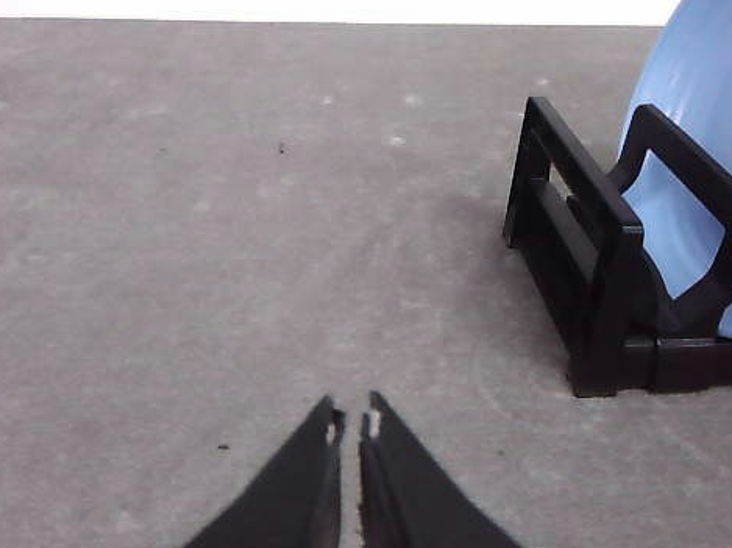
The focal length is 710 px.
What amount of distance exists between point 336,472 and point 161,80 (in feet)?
1.657

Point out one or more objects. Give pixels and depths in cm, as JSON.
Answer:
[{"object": "rack", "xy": [606, 286], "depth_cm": 25.6}]

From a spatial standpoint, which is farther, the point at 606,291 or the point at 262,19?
the point at 262,19

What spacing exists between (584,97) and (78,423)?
1.411ft

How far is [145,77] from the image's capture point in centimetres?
55.0

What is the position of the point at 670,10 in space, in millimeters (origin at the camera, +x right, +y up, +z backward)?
(294, 256, -686)

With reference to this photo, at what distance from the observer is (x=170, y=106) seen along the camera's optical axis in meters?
0.504

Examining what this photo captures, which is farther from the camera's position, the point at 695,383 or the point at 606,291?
the point at 695,383

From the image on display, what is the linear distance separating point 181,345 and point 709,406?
214 millimetres

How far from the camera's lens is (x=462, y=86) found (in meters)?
0.550

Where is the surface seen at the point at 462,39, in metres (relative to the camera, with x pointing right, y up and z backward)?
(0.089, 0.216, -0.647)

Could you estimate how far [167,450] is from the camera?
0.256m

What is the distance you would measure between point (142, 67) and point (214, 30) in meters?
0.113

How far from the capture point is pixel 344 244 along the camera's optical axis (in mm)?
368

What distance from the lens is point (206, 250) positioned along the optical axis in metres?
0.359

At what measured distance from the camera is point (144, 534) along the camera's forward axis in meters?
0.229

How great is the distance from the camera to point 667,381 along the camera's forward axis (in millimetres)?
285

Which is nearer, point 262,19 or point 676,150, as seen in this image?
point 676,150
